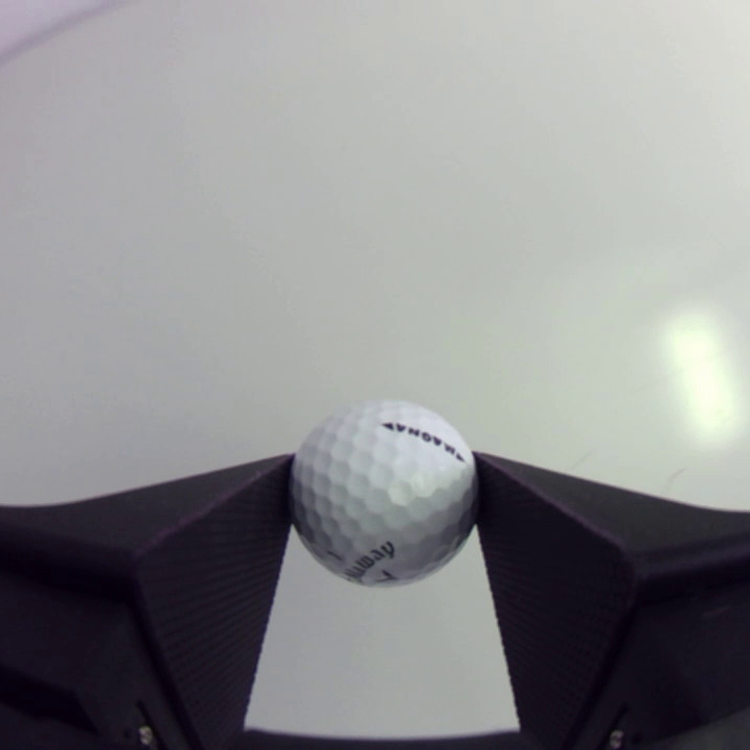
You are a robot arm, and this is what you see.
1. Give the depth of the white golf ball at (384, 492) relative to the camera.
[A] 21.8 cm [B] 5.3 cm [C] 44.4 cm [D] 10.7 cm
[D] 10.7 cm
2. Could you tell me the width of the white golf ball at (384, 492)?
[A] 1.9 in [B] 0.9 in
[A] 1.9 in
